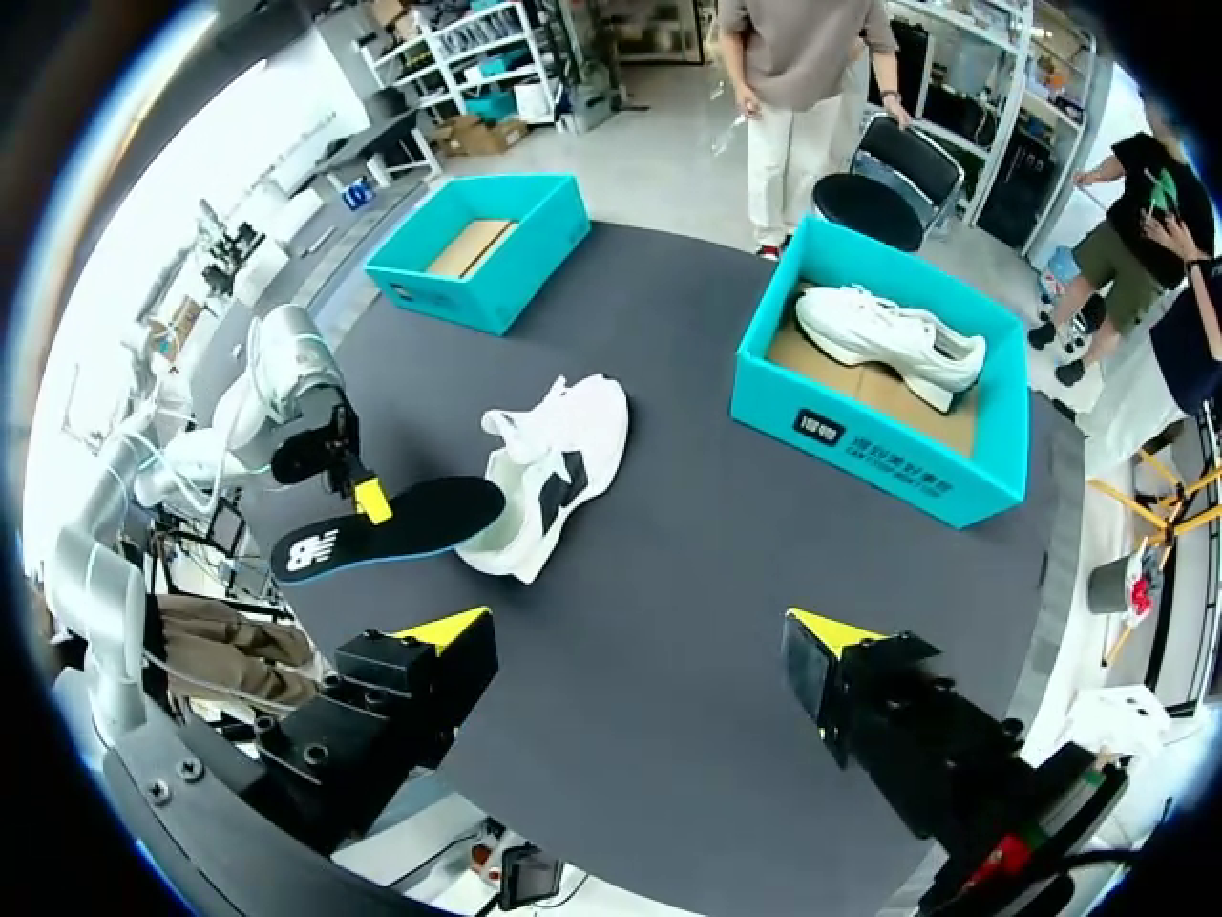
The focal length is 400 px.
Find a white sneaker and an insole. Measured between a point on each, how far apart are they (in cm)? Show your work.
White sneaker: pixel (562, 453), depth: about 45.6 cm
Insole: pixel (443, 511), depth: about 36.8 cm
Offset in the image plane: about 12.3 cm
Depth offset = 45.6 - 36.8 = 8.8 cm
Straight-line distance = sqrt(offset in the image plane^2 + depth offset^2) = sqrt(12.3^2 + 8.8^2) = 15.1 cm
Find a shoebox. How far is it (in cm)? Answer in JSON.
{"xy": [957, 463], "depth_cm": 32.0}
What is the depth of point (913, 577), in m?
0.41
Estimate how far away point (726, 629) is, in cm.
43.4
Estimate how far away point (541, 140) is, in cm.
242.4
